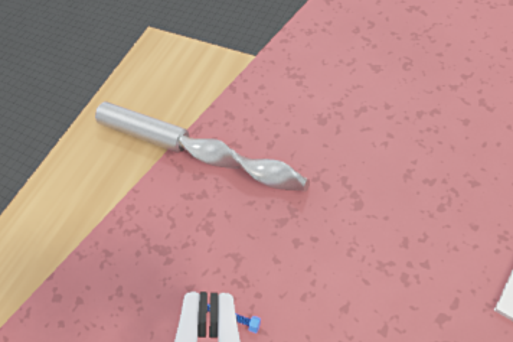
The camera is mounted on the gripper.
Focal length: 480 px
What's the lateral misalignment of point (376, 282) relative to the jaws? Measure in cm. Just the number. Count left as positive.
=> -6
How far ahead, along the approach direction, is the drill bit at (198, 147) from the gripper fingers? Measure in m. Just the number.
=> 0.07
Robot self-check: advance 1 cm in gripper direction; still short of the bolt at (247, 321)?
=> yes
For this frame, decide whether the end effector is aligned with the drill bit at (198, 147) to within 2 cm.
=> no
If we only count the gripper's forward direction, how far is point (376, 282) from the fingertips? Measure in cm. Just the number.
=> 3
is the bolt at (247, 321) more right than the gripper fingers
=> yes
